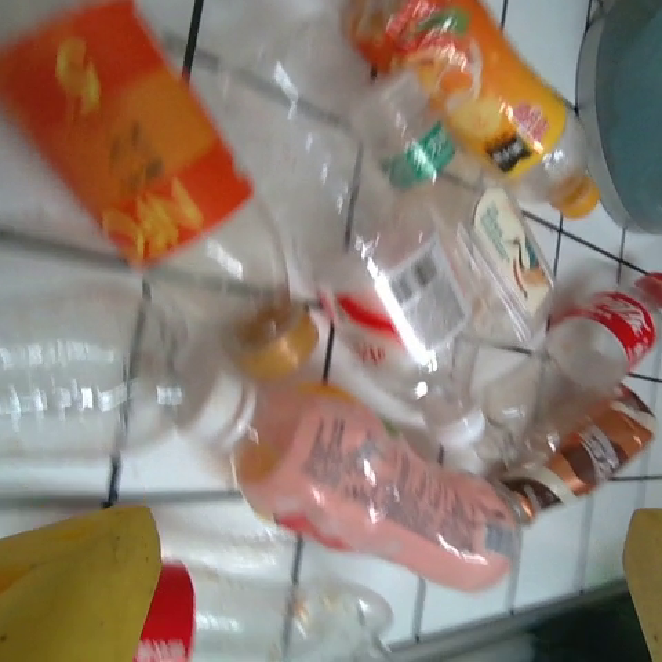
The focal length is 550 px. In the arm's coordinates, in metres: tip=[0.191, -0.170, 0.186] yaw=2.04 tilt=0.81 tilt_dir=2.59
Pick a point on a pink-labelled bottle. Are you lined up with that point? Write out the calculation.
Pink-labelled bottle: pixel (373, 490)
Where the gripper would land if lowered straight down: (102, 391)
Gap right in the image ≈ 0.092 m
Gap up in the image ≈ -0.046 m
Image right, in the arm's axes = (cos(yaw), sin(yaw)) = (cos(2.04), sin(2.04)) = (-0.452, 0.892)
Image up, in the arm's axes = (-sin(yaw), cos(yaw)) = (-0.892, -0.452)
Move = gap right · image right + gap up · image up = 0.092 · (-0.452, 0.892) + (-0.046) · (-0.892, -0.452) = (-0.001, 0.103) m
Target = tip + move = (0.191, -0.170) + (-0.001, 0.103) = (0.190, -0.067) m
Length of the move = √((-0.001)² + 0.103²) = 0.103 m
Lined up (within 0.02 m)? 0.103 ≥ 0.02, so no
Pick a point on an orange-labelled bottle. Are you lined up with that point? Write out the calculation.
Orange-labelled bottle: pixel (117, 131)
Where the gripper would land if lowered straight down: (102, 391)
Gap right in the image ≈ -0.006 m, ignoring height (the point only appears right of the landing spot because of the viewpoint)
Gap up in the image ≈ 0.094 m
Image right, in the arm's axes = (cos(yaw), sin(yaw)) = (cos(2.04), sin(2.04)) = (-0.452, 0.892)
Image up, in the arm's axes = (-sin(yaw), cos(yaw)) = (-0.892, -0.452)
Move = gap right · image right + gap up · image up = -0.006 · (-0.452, 0.892) + 0.094 · (-0.892, -0.452) = (-0.081, -0.048) m
Target = tip + move = (0.191, -0.170) + (-0.081, -0.048) = (0.110, -0.218) m
Length of the move = √((-0.081)² + (-0.048)²) = 0.094 m
Lined up (within 0.02 m)? 0.094 ≥ 0.02, so no
